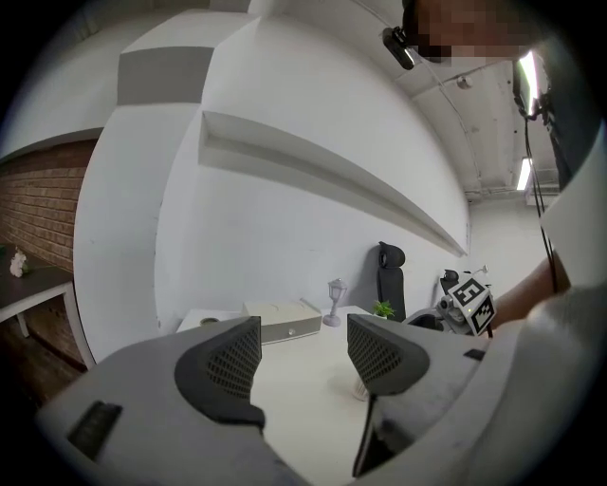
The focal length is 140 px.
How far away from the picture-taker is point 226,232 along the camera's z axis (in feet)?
1.810

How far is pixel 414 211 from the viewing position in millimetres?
1013

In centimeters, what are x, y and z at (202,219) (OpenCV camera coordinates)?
(-41.6, -10.0, 50.7)

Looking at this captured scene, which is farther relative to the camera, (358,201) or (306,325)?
(358,201)

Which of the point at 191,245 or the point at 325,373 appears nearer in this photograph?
the point at 325,373

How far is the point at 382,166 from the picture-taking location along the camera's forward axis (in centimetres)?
70.9

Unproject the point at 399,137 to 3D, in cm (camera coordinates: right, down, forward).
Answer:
(72.1, -81.3, 81.4)

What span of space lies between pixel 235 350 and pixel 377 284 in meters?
0.793

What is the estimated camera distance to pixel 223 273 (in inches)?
21.80

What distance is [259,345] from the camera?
0.087 metres

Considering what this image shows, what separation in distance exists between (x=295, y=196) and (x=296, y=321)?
0.535 metres

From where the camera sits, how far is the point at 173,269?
40.5 cm

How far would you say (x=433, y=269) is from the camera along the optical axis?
1525 mm

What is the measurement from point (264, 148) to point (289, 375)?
0.837 m

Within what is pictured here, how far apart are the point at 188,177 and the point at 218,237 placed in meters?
0.264

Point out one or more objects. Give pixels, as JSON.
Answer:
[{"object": "container", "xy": [359, 387]}]

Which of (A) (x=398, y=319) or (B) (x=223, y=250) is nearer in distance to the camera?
(B) (x=223, y=250)

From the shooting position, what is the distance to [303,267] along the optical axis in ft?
2.327
